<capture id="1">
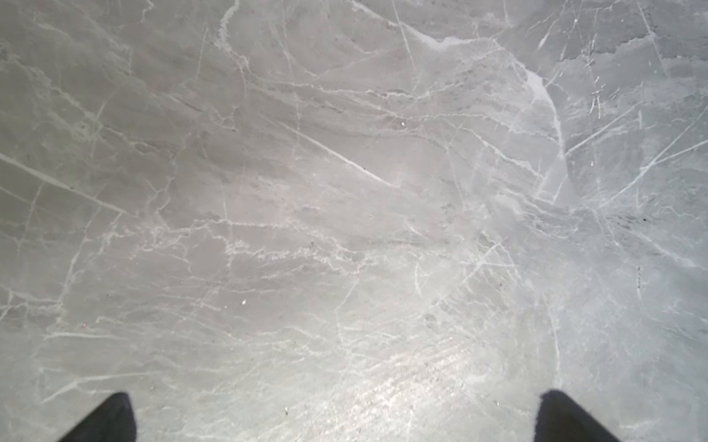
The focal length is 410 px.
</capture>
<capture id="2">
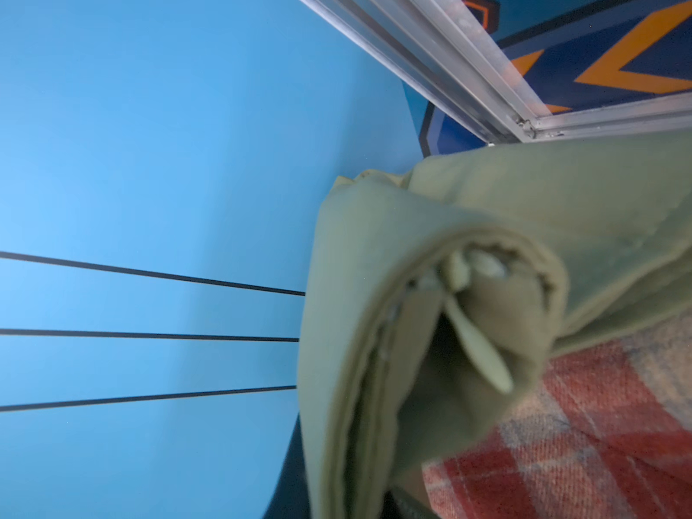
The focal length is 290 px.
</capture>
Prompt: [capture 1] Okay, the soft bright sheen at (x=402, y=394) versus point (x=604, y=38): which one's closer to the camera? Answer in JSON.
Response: {"value": "soft bright sheen at (x=402, y=394)"}

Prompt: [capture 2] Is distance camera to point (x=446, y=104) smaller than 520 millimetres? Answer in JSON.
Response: {"value": true}

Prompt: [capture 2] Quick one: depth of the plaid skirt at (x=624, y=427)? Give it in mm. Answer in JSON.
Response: {"value_mm": 151}

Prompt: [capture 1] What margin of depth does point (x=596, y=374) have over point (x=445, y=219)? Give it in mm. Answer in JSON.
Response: {"value_mm": 39}

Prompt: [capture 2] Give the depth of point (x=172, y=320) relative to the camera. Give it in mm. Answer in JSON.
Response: {"value_mm": 176}

